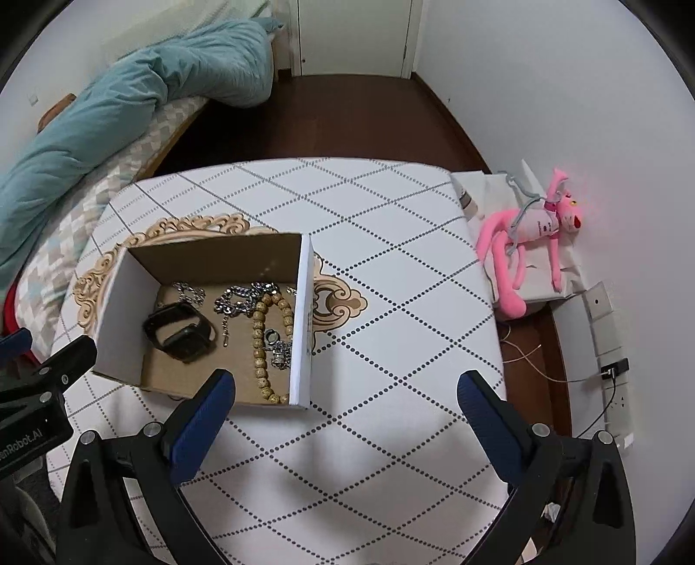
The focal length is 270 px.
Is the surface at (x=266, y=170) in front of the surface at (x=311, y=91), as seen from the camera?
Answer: yes
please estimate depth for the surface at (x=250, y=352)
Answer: 0.218 meters
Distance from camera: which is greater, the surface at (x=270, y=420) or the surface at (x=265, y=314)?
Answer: the surface at (x=265, y=314)
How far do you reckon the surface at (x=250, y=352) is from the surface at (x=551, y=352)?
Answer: 0.824 meters
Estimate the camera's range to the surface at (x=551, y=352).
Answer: 0.616 meters
